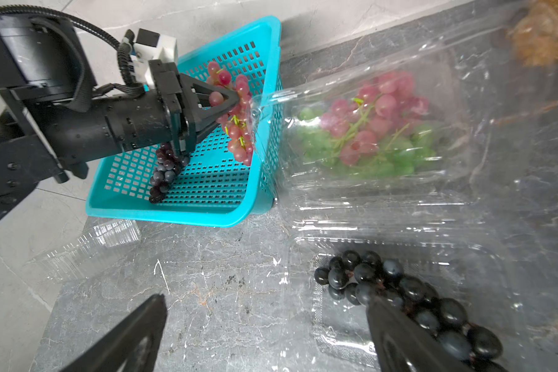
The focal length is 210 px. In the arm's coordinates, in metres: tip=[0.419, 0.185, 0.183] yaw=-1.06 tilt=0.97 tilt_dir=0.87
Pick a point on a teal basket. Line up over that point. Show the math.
Teal basket: pixel (219, 190)
Spot straight below the gripper: (336, 294)
Gap right in the picture ≈ -0.175 m
Gap up in the picture ≈ 0.143 m
Picture right, in the arm's axes = (cos(yaw), sin(yaw)) = (cos(-1.06), sin(-1.06)) = (0.489, -0.872)
Picture up, in the arm's axes = (-sin(yaw), cos(yaw)) = (0.872, 0.489)
Move = gap right * picture right + gap up * picture up = -0.175 * (0.489, -0.872) + 0.143 * (0.872, 0.489) = (0.039, 0.223) m
Goal = tip + move = (0.419, 0.185) + (0.039, 0.223) = (0.458, 0.408) m
Length of the move = sqrt(0.039^2 + 0.223^2) = 0.226 m
Lined up to begin with (within 0.02 m)? 0.226 >= 0.02, so no
